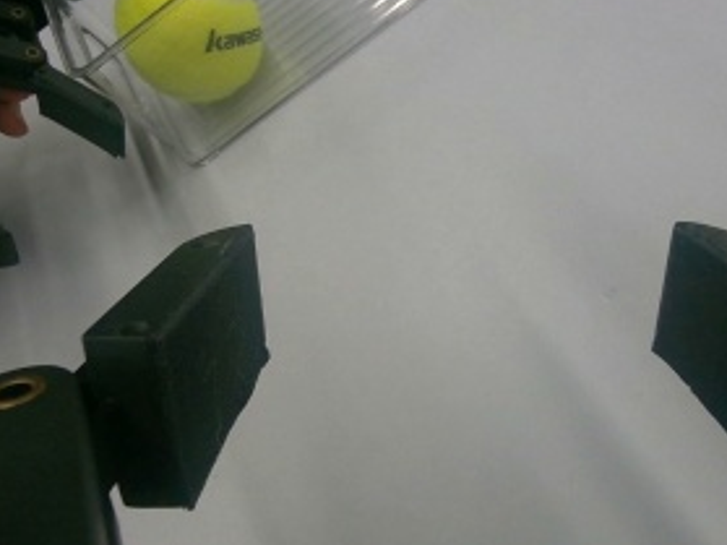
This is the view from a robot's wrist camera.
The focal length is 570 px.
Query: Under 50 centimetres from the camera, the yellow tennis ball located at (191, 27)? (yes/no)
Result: yes
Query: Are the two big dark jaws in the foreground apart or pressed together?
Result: They are apart, with a wide gap between them.
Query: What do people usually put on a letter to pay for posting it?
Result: A postage stamp
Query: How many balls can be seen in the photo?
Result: There is one ball in view.
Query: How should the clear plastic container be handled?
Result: Hold it gently by its sides and keep it level, since hard plastic can crack if squeezed or dropped.
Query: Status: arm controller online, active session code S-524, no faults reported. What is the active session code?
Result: S-524
